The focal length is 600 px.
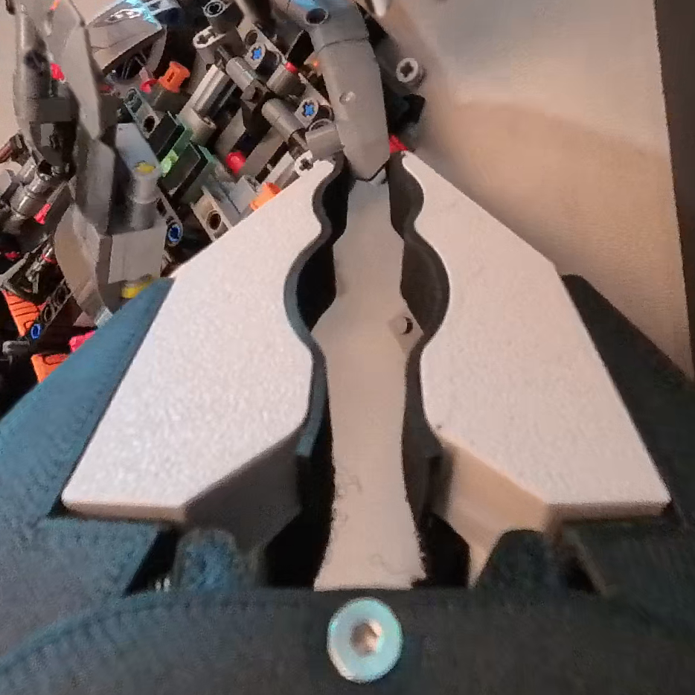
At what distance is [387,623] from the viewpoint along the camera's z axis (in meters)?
0.06

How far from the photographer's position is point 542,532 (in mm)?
67

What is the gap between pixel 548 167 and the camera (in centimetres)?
14.3

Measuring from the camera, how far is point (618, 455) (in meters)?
0.07

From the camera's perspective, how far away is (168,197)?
17.5 cm
